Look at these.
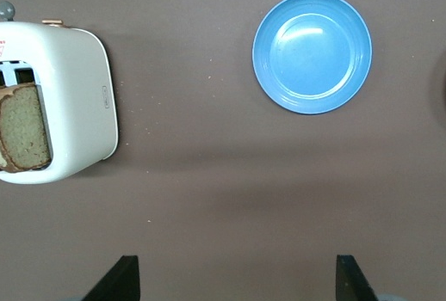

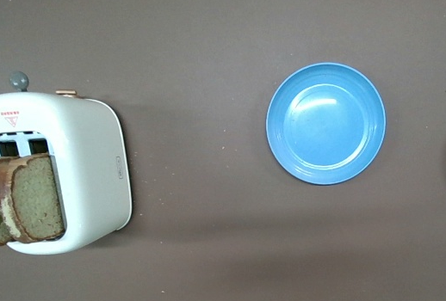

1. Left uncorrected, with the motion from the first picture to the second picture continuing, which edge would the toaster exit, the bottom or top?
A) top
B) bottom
B)
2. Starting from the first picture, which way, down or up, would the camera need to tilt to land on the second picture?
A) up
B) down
A)
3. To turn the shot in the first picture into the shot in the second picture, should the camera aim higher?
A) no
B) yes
B)
